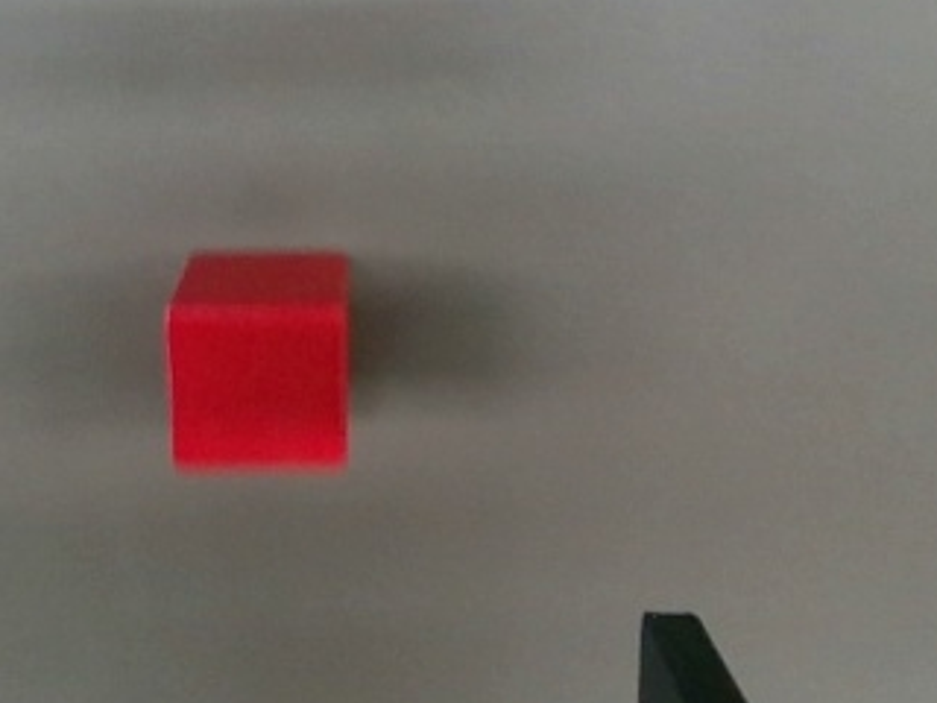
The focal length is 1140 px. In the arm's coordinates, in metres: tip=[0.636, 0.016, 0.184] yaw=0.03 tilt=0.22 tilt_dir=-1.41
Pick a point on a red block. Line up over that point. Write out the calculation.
Red block: pixel (259, 314)
Spot straight below the gripper: (326, 221)
Offset right in the picture ≈ -0.018 m
Offset up in the picture ≈ -0.011 m
Picture right, in the arm's axes = (cos(yaw), sin(yaw)) = (cos(0.03), sin(0.03)) = (1.000, 0.030)
Picture up, in the arm's axes = (-sin(yaw), cos(yaw)) = (-0.030, 1.000)
Move = offset right × picture right + offset up × picture up = -0.018 × (1.000, 0.030) + (-0.011) × (-0.030, 1.000) = (-0.018, -0.012) m
New position = tip + move = (0.636, 0.016) + (-0.018, -0.012) = (0.618, 0.004) m
Distance to move = √((-0.018)² + (-0.012)²) = 0.022 m
Lined up before the move (within 0.02 m)? 0.022 ≥ 0.02, so no
